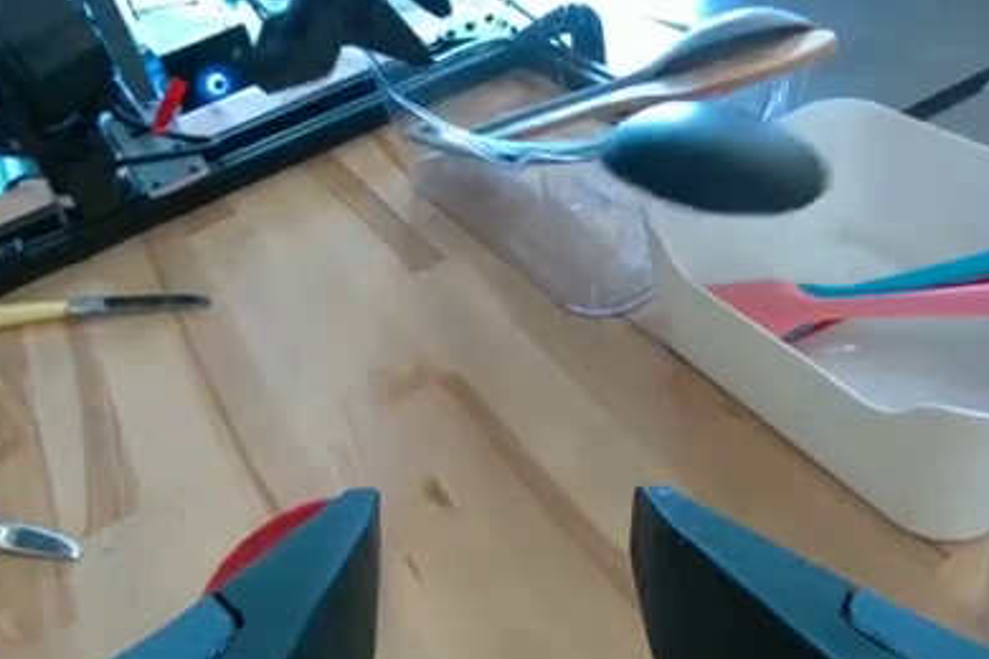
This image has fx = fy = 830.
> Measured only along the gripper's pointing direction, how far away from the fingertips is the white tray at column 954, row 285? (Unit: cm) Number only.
23.9
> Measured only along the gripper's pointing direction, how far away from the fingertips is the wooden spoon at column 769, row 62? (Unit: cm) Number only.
31.2
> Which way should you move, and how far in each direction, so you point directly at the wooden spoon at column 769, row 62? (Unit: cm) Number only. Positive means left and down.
(-13.9, -6.4)
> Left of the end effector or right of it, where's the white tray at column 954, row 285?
right
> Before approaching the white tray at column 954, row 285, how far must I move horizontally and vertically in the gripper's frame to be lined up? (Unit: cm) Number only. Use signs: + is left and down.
(-20.1, 2.4)
